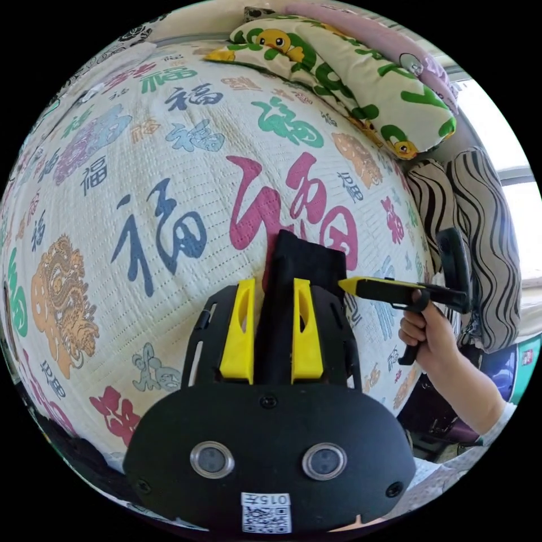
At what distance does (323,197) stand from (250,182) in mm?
116

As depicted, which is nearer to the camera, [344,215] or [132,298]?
[132,298]

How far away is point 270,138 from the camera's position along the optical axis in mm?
193

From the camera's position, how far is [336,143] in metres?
0.261

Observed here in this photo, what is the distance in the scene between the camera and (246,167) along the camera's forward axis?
17.6cm

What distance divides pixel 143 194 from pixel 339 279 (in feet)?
0.897

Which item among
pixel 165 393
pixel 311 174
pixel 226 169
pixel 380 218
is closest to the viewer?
pixel 165 393

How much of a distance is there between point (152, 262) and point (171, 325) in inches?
2.63

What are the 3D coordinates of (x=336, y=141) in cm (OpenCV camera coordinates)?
(14.3, -29.9, 26.1)

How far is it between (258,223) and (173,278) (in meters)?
0.111

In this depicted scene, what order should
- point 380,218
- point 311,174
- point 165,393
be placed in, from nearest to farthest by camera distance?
point 165,393 → point 311,174 → point 380,218

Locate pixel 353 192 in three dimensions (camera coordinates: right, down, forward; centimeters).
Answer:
(15.4, -15.8, 25.5)

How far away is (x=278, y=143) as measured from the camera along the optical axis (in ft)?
0.650

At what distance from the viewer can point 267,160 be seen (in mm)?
188

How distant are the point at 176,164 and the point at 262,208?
12.5 cm

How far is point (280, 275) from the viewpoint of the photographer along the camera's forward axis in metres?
0.170

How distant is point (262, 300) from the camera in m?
0.173

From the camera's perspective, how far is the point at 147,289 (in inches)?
5.08

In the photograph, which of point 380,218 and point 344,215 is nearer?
point 344,215

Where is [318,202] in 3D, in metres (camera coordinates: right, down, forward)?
(0.068, -0.108, 0.215)

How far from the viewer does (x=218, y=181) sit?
6.38 inches

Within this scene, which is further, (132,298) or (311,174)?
(311,174)

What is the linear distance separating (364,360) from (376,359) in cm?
5.2
